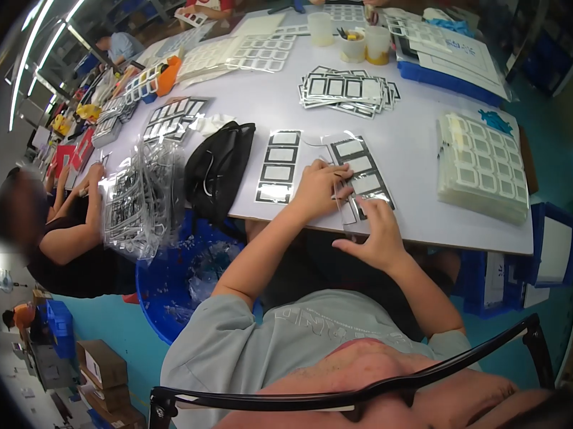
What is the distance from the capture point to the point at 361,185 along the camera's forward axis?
48.2cm

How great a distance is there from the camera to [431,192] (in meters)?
0.435

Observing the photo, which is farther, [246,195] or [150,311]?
[150,311]

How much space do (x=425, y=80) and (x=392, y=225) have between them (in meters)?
0.549

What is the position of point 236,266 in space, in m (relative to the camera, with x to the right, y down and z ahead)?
(-0.104, 0.109, 0.442)

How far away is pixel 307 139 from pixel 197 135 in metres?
0.355

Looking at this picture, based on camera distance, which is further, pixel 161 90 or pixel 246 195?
pixel 161 90

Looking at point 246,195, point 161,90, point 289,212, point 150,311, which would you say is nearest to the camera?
point 289,212

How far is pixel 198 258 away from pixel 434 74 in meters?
1.344

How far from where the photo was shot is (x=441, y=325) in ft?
1.112

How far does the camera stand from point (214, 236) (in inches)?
45.92

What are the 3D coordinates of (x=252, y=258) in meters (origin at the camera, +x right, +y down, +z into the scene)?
(-0.067, 0.088, 0.429)

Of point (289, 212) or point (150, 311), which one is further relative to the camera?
point (150, 311)

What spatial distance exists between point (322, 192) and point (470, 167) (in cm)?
37.1

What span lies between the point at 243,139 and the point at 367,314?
50.7 cm

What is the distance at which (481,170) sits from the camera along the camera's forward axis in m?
0.367

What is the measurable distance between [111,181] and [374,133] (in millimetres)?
837

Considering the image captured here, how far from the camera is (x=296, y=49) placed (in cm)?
69.4

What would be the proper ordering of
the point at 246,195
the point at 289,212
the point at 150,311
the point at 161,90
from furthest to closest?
the point at 161,90, the point at 150,311, the point at 246,195, the point at 289,212

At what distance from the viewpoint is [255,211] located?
517 millimetres

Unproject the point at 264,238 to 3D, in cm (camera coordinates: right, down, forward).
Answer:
(-4.3, 4.8, 43.9)

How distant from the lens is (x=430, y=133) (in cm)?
48.2

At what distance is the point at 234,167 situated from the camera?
0.553 m
